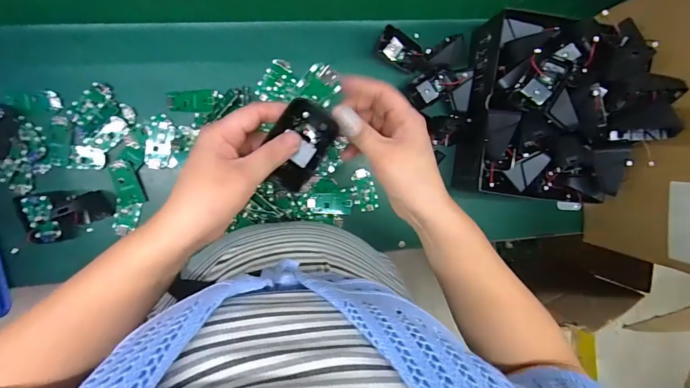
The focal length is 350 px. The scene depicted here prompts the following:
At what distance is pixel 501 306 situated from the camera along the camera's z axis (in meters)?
0.28

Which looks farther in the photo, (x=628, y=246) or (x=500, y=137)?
(x=628, y=246)

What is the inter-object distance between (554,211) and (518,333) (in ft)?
1.39

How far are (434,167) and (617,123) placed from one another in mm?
347

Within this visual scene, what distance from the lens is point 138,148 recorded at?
488mm

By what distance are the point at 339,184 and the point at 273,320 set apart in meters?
0.33

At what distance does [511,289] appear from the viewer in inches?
11.26

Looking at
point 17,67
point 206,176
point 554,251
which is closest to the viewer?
point 206,176

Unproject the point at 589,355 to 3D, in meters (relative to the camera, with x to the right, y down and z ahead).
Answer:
(1.031, 0.680, 1.480)

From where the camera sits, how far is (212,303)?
0.21m

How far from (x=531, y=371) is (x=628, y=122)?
362 millimetres

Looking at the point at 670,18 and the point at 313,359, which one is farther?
the point at 670,18

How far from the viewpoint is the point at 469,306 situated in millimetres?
298

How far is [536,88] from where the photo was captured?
16.87 inches

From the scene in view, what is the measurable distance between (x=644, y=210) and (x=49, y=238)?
81.0 centimetres

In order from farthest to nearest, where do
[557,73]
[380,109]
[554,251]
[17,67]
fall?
[554,251] → [17,67] → [557,73] → [380,109]

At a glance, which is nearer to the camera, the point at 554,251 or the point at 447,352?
the point at 447,352

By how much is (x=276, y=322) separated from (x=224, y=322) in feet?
0.10

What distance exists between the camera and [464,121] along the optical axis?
20.23 inches

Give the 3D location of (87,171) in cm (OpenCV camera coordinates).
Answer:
(-35.6, -3.1, 48.5)

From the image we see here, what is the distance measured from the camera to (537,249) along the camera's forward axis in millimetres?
1150

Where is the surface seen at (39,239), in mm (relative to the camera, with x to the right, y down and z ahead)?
(-409, 61, 470)

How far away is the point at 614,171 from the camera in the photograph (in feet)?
1.44
